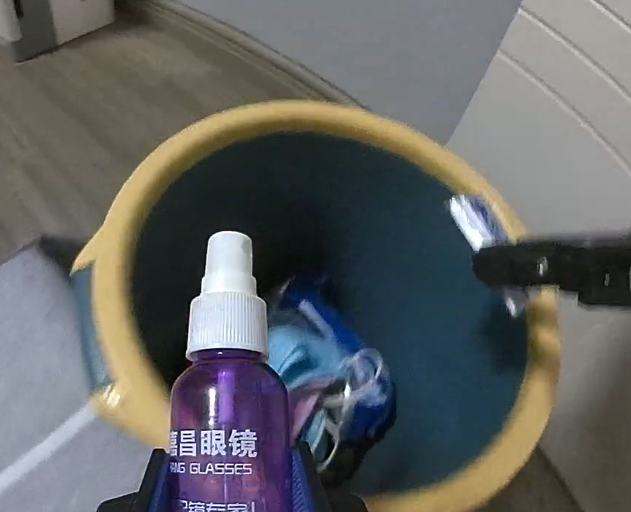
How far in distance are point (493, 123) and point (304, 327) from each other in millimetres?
240

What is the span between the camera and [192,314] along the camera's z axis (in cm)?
11.6

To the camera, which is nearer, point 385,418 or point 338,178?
point 338,178

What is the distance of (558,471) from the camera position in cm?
46.2

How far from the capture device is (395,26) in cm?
52.7

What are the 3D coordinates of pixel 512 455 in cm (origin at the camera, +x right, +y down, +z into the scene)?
(9.9, 8.9, 18.8)

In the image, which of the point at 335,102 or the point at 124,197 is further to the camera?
the point at 335,102

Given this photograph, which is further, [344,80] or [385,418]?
[344,80]

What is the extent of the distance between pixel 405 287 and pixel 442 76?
1.016 feet

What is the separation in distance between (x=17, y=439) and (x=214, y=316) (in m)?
0.145

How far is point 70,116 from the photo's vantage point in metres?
0.626

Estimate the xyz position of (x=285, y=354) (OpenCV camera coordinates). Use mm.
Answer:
(-22, 73, 330)

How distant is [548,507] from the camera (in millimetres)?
440

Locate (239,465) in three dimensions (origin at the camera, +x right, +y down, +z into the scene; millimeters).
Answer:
(-17, 48, 94)

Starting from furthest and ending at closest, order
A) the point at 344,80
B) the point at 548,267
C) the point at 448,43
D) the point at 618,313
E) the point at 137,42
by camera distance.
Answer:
1. the point at 137,42
2. the point at 344,80
3. the point at 448,43
4. the point at 618,313
5. the point at 548,267

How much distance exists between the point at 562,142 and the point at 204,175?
0.903ft

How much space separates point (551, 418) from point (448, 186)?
1.066 ft

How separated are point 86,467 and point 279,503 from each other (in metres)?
0.126

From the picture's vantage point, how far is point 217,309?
113 millimetres

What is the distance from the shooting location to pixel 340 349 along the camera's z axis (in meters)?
0.358

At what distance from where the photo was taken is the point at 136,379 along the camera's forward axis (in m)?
0.167

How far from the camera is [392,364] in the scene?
41.6 cm

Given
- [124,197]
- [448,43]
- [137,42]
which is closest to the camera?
[124,197]
